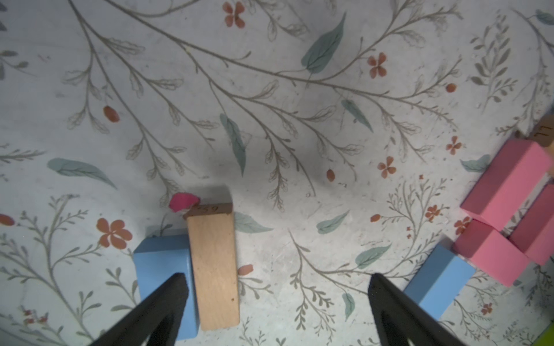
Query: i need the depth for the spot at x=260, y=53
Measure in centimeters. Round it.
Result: 11
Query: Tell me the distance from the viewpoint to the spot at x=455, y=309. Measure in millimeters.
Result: 184
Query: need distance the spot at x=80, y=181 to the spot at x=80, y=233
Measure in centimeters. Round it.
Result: 3
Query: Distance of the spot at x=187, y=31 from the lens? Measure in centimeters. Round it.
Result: 10
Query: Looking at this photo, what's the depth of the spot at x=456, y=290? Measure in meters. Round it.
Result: 0.15
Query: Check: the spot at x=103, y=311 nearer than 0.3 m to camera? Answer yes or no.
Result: yes
